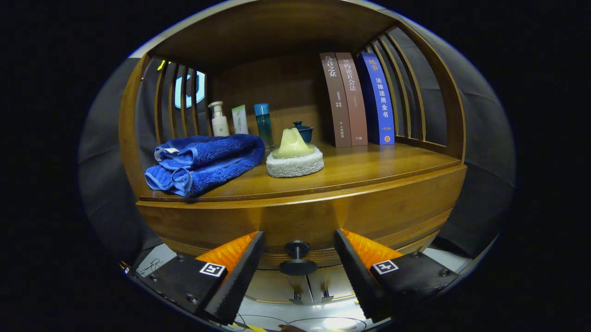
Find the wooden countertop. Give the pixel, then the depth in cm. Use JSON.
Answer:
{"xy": [378, 168], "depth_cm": 16.3}

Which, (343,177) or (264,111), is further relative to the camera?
(264,111)

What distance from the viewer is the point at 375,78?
236 millimetres

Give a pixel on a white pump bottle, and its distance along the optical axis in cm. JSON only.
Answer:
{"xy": [219, 120], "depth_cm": 34.2}

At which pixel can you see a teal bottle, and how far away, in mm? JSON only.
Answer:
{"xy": [263, 122], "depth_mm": 354}

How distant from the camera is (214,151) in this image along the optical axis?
17.5 cm

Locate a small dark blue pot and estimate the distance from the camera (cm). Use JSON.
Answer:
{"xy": [304, 131], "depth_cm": 33.2}

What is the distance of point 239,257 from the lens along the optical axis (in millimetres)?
86

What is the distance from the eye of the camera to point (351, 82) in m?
0.258

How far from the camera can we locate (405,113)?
251 mm

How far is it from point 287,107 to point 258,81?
0.480ft

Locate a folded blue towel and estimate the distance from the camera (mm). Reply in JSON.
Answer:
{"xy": [203, 161], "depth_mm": 161}

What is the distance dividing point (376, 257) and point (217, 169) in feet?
0.644

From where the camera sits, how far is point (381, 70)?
22.5 centimetres

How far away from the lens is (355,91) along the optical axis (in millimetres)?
265

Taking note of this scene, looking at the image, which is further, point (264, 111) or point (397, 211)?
point (264, 111)

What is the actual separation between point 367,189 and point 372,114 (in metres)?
0.253

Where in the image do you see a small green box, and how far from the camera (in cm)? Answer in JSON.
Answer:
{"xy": [240, 119], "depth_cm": 34.8}

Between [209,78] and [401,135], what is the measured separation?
0.640 meters

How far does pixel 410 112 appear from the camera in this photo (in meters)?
0.243

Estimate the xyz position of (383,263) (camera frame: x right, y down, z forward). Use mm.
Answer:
(49, 61, 61)

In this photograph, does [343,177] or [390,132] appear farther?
[390,132]

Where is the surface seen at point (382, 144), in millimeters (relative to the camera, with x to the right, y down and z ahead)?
(183, -71, 293)
